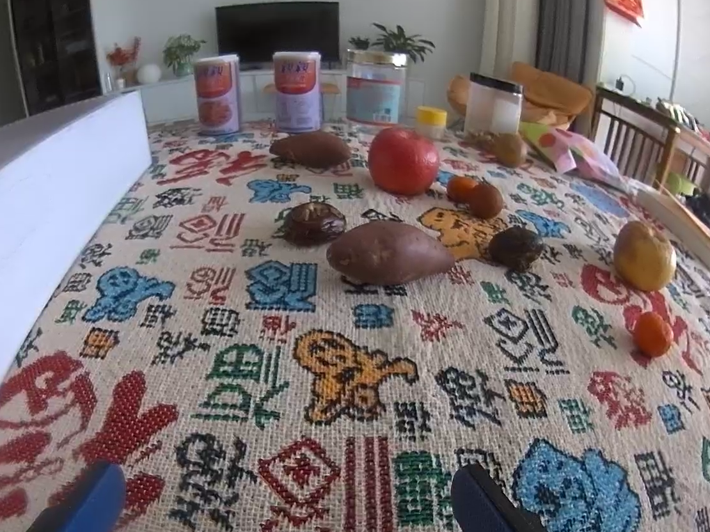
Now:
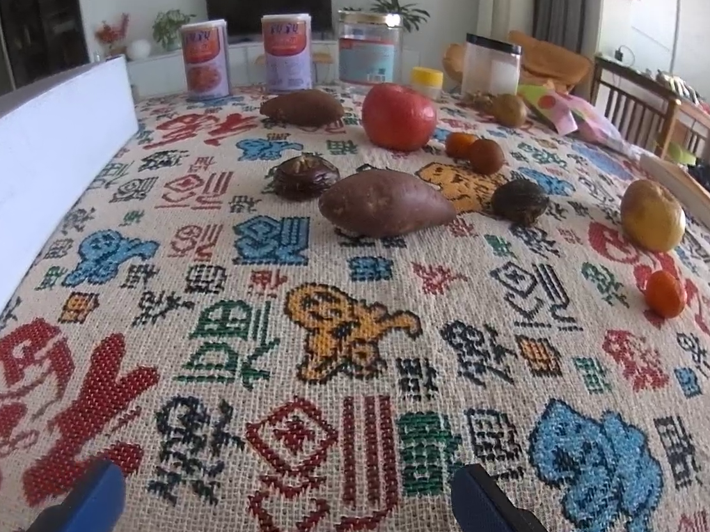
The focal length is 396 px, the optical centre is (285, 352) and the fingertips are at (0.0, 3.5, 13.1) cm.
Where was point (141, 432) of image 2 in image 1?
[162, 464]
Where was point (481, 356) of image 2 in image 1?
[472, 400]
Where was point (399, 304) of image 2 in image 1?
[398, 351]
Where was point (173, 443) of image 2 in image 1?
[192, 475]
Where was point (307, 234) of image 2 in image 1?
[315, 281]
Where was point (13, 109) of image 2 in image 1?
[34, 145]
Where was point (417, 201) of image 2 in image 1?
[418, 252]
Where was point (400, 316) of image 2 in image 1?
[398, 362]
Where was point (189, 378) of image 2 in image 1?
[206, 416]
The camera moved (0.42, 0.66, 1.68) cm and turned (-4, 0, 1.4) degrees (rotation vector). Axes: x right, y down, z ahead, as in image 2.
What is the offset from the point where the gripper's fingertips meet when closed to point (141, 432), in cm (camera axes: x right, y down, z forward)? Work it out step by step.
Match in image 1: (162, 464)
Lens distortion: small
Without the rotation = (162, 464) rotated by (4, 0, -1.4) degrees = (167, 438)
Shift in x = 167 - 141 = 26 px
Pixels from centre = 167 - 285 = -118 px
Depth = (focal length * move right - pixels from centre * move ahead) / shift = (396 * 0.42 - (-118) * 1.68) / 26 = (166.32 - (-198.24)) / 26 = 364.56 / 26 = 14.0 cm
Right of the camera: about -5.4 cm
Down from the camera: about 3.0 cm
Offset = (right, down, depth) - fingertips = (-5.4, 3.0, 14.0) - (0.0, 3.5, 13.1) = (-5.4, -0.5, 0.9) cm
Between the fingers? no
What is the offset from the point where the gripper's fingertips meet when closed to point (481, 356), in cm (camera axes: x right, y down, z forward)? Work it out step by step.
Match in image 1: (472, 400)
Lens distortion: too large to triangulate
Estimated depth: about 15.5 cm
Right of the camera: about 8.4 cm
Down from the camera: about 0.2 cm
Offset = (right, down, depth) - fingertips = (8.4, 0.2, 15.5) - (0.0, 3.5, 13.1) = (8.4, -3.3, 2.4) cm
Between the fingers? no
